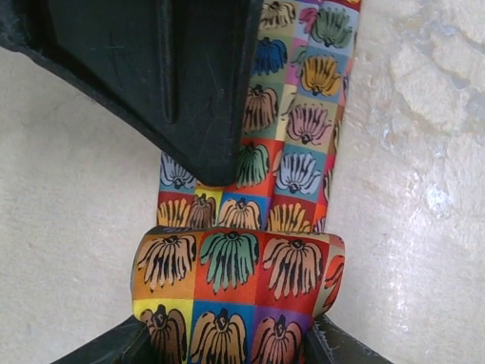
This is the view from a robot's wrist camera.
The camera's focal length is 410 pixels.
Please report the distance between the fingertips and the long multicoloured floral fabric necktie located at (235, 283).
3.5 centimetres
